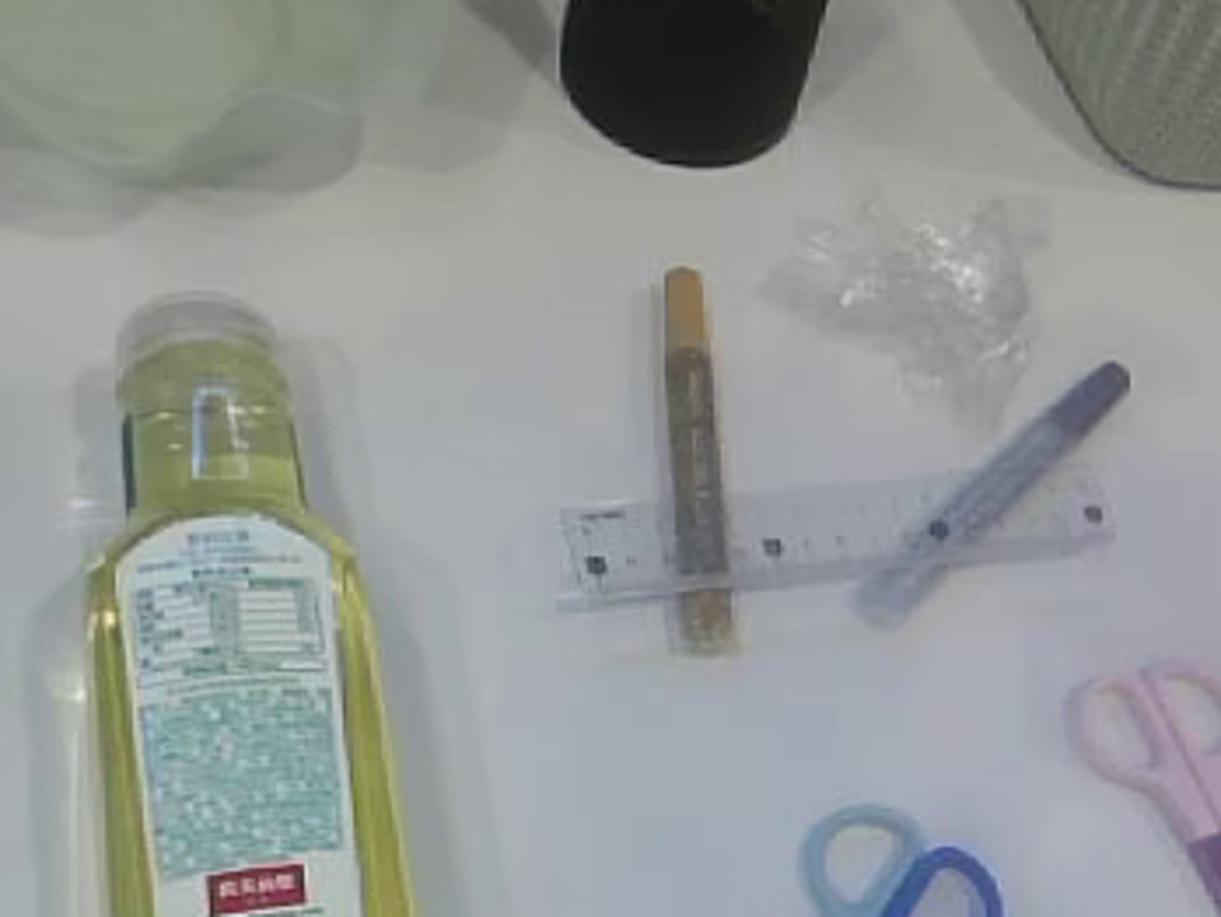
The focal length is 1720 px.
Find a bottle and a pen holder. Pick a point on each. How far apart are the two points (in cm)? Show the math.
Bottle: pixel (257, 855), depth ≈ 34.3 cm
Pen holder: pixel (690, 26), depth ≈ 50.8 cm
Difference across the image ≈ 24.2 cm
Depth difference = 50.8 - 34.3 = 16.5 cm
Straight-line distance = sqrt(difference across the image^2 + depth difference^2) = sqrt(24.2^2 + 16.5^2) = 29.3 cm
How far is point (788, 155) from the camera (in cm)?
56.4
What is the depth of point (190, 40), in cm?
52.1
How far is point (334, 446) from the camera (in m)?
0.47
